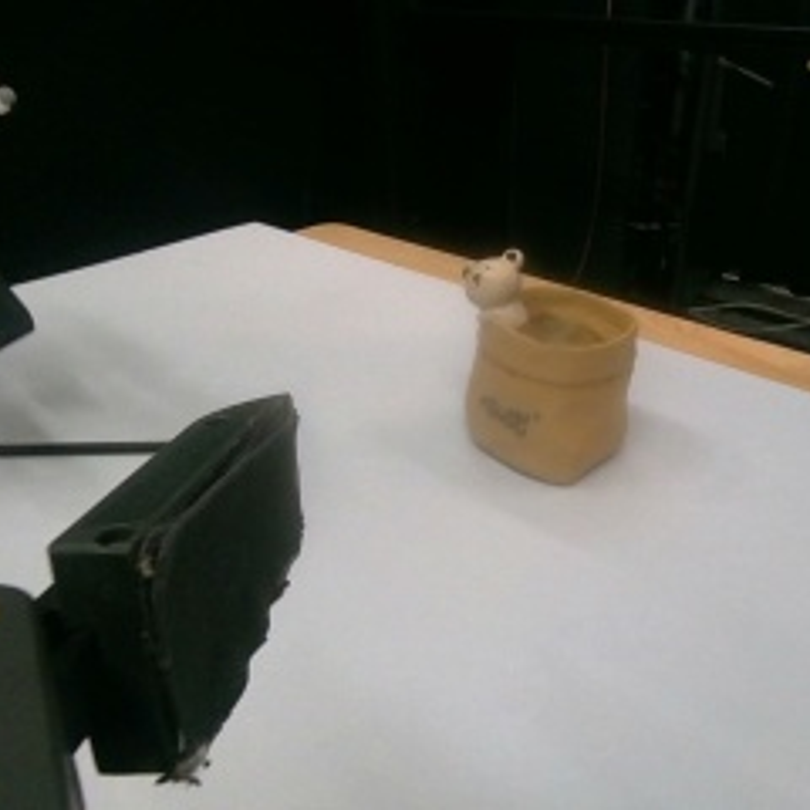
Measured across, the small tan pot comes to 7.7 cm.
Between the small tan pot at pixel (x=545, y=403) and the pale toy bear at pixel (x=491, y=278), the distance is 6.3 cm.
